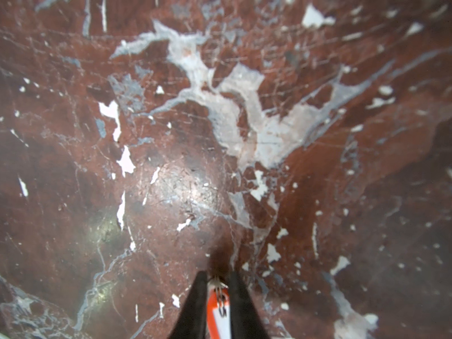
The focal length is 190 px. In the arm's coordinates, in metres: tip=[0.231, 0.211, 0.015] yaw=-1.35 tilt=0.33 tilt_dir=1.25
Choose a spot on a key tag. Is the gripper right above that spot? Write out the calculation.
Key tag: at (218, 312)
Where the gripper would land: (217, 269)
Offset right in the image: about 0.002 m
Offset up in the image: about -0.021 m
Image right, in the arm's axes = (cos(yaw), sin(yaw)) = (cos(-1.35), sin(-1.35)) = (0.219, -0.976)
Image up, in the arm's axes = (-sin(yaw), cos(yaw)) = (0.976, 0.219)
Move = offset right * image right + offset up * image up = 0.002 * (0.219, -0.976) + (-0.021) * (0.976, 0.219) = (-0.020, -0.007) m
Goal = tip + move = (0.231, 0.211) + (-0.020, -0.007) = (0.211, 0.204) m
Distance to move = sqrt((-0.020)^2 + (-0.007)^2) = 0.021 m
Lined up (within 0.02 m)? 0.021 >= 0.02, so no
